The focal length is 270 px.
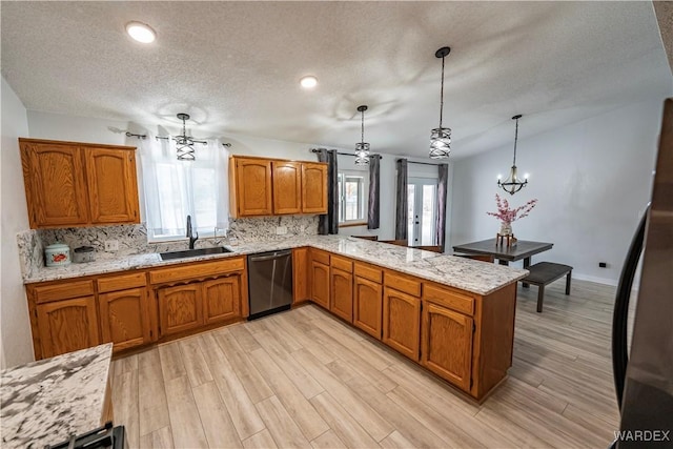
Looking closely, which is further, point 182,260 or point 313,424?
point 182,260

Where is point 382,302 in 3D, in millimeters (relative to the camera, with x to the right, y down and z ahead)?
(449, 764, 2611)

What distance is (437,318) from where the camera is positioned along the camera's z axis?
212 centimetres

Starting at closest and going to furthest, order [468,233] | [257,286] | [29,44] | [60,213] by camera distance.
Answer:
1. [29,44]
2. [60,213]
3. [257,286]
4. [468,233]

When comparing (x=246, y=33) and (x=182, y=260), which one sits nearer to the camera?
(x=246, y=33)

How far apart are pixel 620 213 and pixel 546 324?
298 centimetres

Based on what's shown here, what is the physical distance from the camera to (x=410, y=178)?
6113mm

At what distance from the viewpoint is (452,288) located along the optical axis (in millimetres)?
1996

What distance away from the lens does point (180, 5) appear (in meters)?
1.52

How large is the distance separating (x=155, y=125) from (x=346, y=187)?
9.82ft

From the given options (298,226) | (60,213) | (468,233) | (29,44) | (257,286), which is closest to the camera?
(29,44)

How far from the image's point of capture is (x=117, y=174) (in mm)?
2605

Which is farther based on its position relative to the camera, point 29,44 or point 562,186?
point 562,186

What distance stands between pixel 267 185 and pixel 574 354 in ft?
12.5

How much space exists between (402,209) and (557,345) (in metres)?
3.46

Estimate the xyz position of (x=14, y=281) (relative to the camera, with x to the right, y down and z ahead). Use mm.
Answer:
(-2272, 400, 1876)

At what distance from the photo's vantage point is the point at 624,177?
4434 millimetres

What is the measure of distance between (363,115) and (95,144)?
9.18 ft

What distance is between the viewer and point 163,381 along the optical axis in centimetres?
221

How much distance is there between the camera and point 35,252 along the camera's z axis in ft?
7.55

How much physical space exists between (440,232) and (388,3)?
18.7 ft

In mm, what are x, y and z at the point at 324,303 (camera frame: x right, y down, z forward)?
(-157, 1025, 3459)

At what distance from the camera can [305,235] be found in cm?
443
